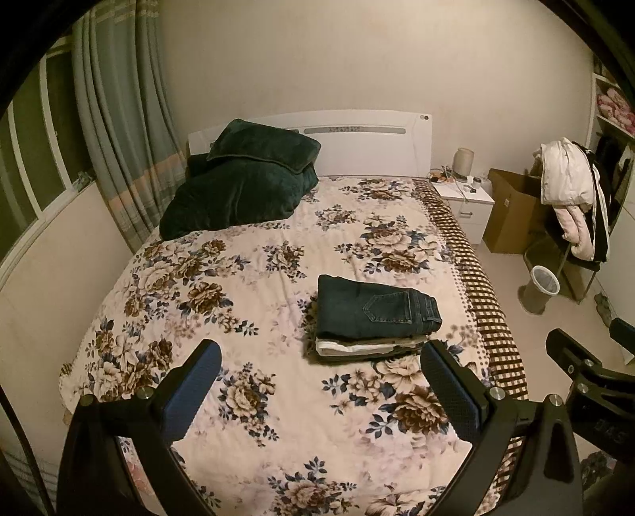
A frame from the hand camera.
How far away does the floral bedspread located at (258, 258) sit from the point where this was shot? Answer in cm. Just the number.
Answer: 101.3
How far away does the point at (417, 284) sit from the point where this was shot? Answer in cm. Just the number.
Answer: 84.3
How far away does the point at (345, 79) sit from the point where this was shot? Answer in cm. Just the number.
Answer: 122.8
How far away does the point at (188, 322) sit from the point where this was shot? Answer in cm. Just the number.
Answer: 77.9
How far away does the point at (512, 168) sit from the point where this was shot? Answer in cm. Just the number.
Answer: 145.3
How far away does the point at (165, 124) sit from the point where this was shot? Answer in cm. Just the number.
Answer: 130.3
